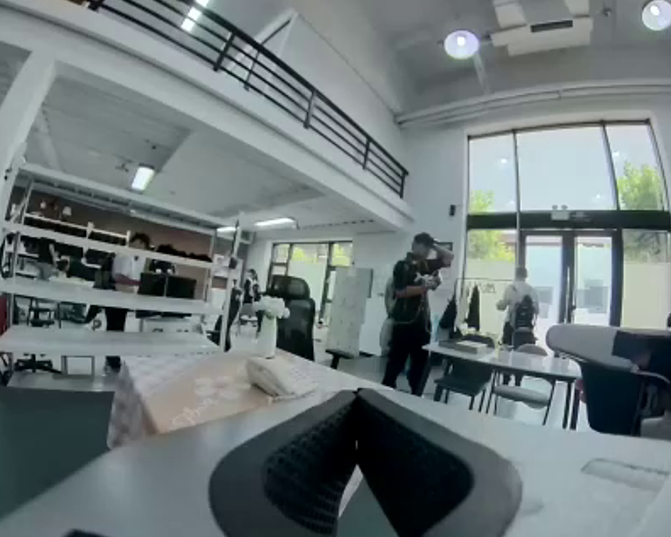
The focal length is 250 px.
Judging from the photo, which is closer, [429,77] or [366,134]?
[366,134]

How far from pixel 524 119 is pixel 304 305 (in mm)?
4889

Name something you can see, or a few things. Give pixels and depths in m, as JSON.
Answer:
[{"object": "telephone", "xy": [277, 378], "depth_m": 0.720}]

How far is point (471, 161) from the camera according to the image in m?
4.361

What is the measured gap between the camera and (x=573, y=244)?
3107 millimetres

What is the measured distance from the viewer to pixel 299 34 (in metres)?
2.928

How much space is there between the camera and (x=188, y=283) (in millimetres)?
2853

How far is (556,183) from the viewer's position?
10.844ft

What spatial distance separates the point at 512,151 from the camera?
3858mm

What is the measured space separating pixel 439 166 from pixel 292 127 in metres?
3.225

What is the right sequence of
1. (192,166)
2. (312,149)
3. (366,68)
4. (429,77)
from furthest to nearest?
1. (429,77)
2. (366,68)
3. (192,166)
4. (312,149)

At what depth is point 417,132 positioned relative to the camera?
4969mm

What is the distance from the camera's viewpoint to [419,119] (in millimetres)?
4569

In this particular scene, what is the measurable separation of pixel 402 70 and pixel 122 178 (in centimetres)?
559.6

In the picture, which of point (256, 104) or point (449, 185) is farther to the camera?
point (449, 185)

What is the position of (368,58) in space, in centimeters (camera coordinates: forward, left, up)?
(379.3, -53.6, 379.6)

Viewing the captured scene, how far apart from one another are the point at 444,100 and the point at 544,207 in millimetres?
2955

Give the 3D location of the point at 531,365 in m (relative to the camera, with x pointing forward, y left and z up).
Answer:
(1.393, -1.299, -0.666)
